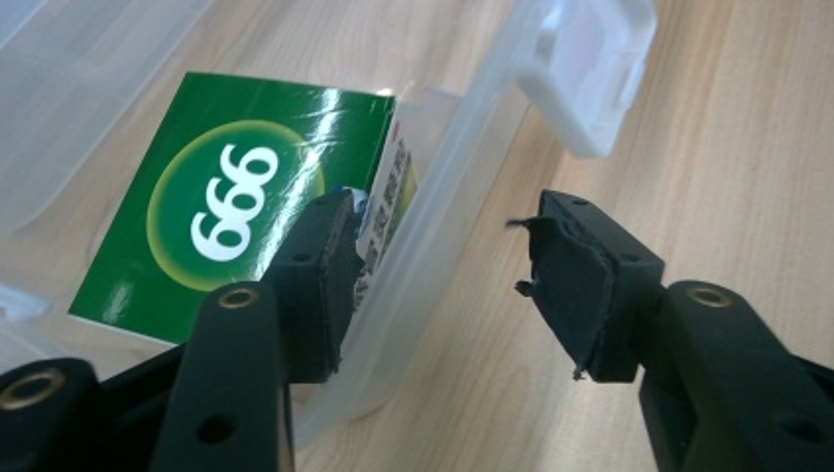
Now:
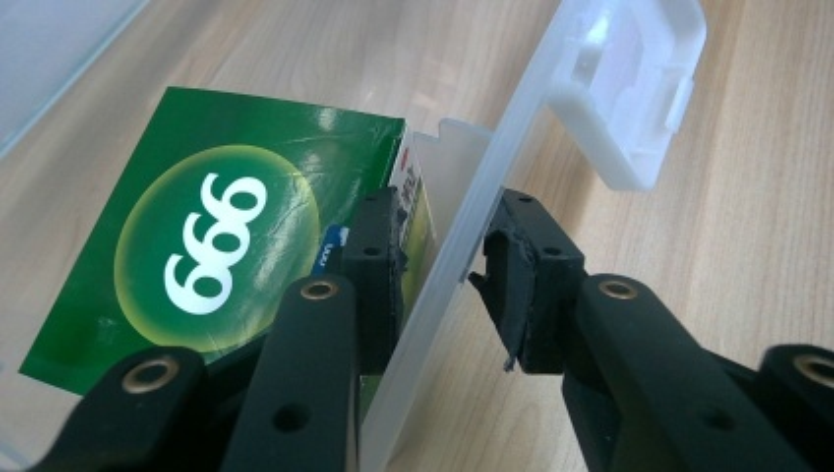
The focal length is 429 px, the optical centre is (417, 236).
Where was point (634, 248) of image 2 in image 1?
hidden
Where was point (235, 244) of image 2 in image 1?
[251, 203]
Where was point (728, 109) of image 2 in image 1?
[711, 107]
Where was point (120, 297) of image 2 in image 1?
[153, 250]
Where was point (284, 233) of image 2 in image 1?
[294, 192]
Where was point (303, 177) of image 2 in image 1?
[309, 147]
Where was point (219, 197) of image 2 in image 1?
[236, 164]
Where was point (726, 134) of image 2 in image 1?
[708, 131]
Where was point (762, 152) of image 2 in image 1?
[741, 148]
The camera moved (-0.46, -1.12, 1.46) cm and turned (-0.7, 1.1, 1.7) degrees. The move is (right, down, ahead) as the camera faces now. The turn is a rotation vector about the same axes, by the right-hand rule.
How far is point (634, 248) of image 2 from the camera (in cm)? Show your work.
In image 1: hidden, so can't triangulate
Estimated depth ≈ 17.4 cm
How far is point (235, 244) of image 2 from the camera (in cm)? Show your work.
In image 1: (251, 203)
Lens distortion: small
With the camera's turn undone = (251, 203) rotated by (0.7, -1.1, -1.7) degrees = (240, 203)
Parallax in y = 203 − 244 = -41 px
Pixels from centre = 203 − 236 = -33 px
Depth = (focal length × move down − pixels from centre × move ahead) ÷ parallax = (429 × (-1.12) − (-33) × 1.46) ÷ (-41) = (-480.48 − (-48.18)) ÷ (-41) = -432.3 ÷ (-41) = 10.5 cm
